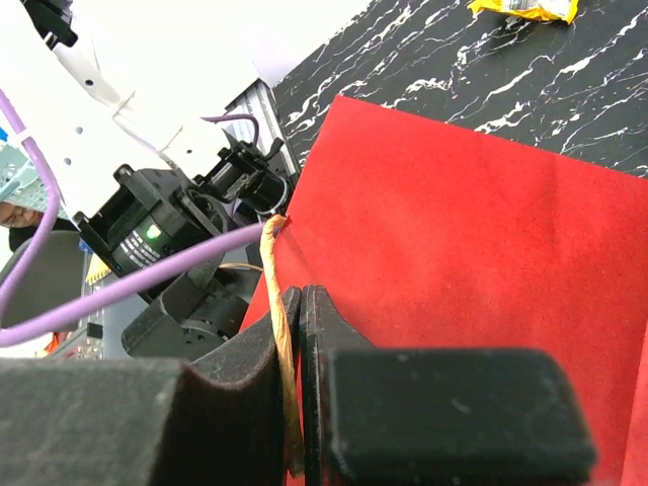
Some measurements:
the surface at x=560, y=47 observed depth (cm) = 45.0
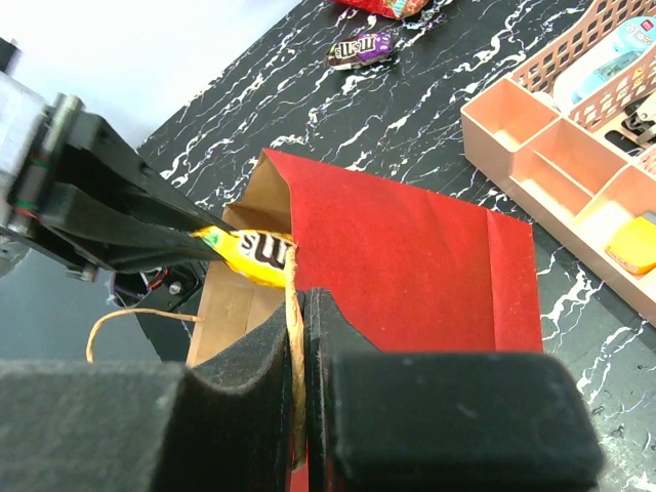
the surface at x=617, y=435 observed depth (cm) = 35.5
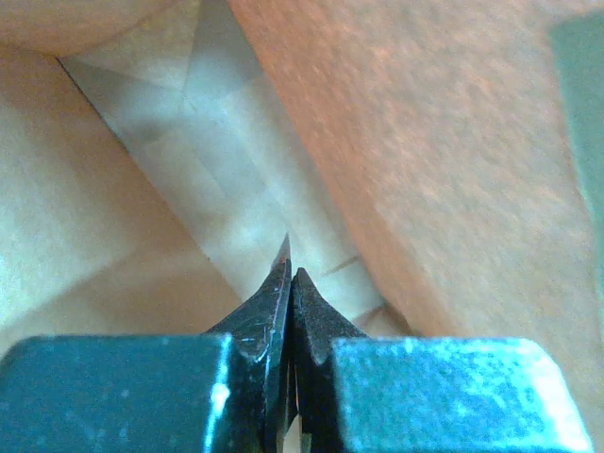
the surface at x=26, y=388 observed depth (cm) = 3.1
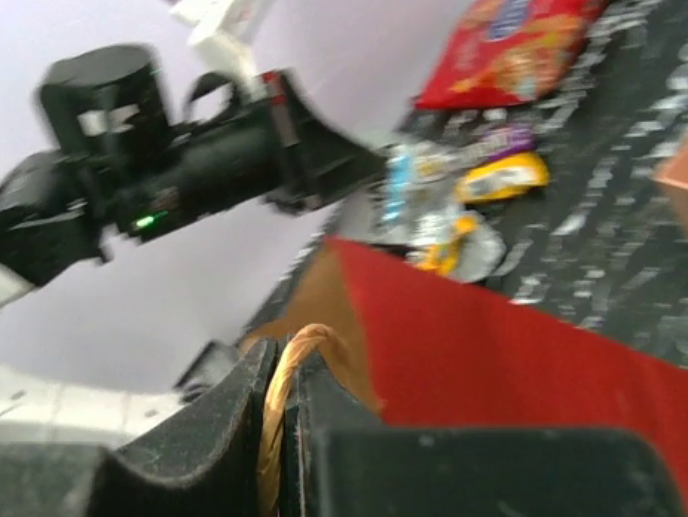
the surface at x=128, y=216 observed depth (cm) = 36.6
